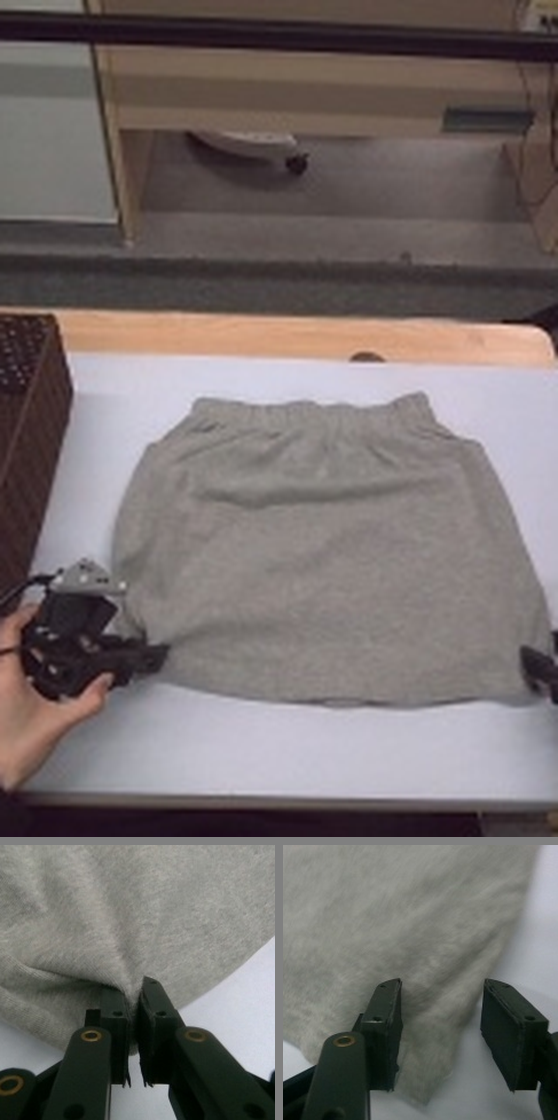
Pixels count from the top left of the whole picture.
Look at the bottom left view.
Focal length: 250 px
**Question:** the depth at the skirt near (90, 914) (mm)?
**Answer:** 120 mm.

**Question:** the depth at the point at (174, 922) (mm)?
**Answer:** 151 mm.

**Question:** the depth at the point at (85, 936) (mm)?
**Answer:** 112 mm.

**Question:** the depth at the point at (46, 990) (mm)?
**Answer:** 99 mm.

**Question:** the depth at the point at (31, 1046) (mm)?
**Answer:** 87 mm.

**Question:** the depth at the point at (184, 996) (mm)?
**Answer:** 134 mm.

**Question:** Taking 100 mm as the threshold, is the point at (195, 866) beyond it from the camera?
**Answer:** Yes.

